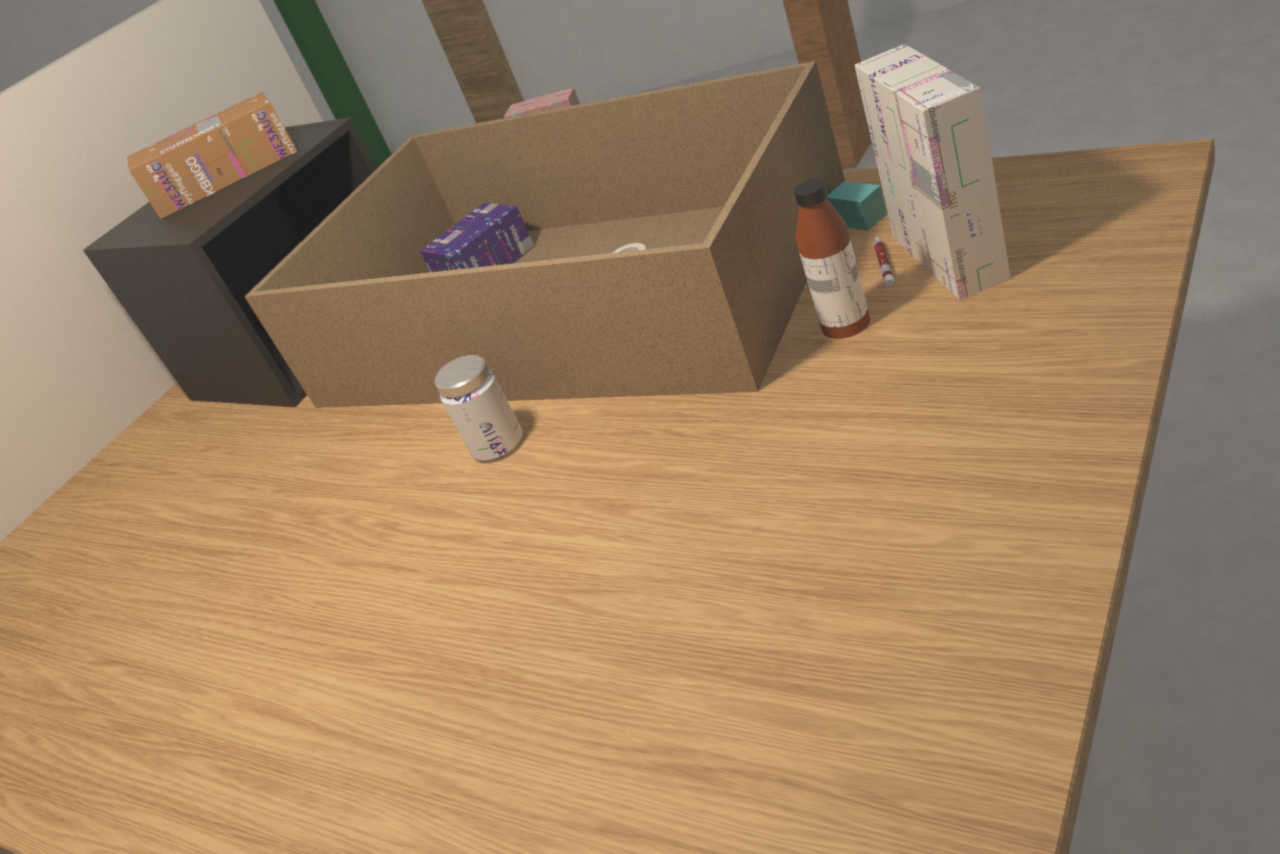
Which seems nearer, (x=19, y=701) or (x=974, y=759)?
(x=974, y=759)

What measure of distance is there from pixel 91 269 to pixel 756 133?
0.90 m

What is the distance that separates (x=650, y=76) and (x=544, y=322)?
2.78m

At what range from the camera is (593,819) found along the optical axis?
0.78m

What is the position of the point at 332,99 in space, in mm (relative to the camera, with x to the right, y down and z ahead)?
(-1052, -1121, 3781)

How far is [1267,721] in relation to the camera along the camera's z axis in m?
1.32

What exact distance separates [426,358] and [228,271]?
1.606 ft

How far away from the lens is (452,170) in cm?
157.0

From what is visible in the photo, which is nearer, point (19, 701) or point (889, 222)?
point (19, 701)

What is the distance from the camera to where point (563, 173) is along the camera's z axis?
1.50 meters

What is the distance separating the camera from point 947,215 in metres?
1.06

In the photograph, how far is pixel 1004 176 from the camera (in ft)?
4.19

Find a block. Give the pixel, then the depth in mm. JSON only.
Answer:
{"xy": [858, 204], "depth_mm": 1265}

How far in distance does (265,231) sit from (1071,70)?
2.13 m

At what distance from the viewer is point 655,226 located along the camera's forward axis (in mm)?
1468

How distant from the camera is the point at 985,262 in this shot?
1098 millimetres

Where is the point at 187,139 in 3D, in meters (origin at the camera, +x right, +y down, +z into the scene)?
(-0.561, -0.357, 1.371)

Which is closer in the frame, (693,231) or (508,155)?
(693,231)
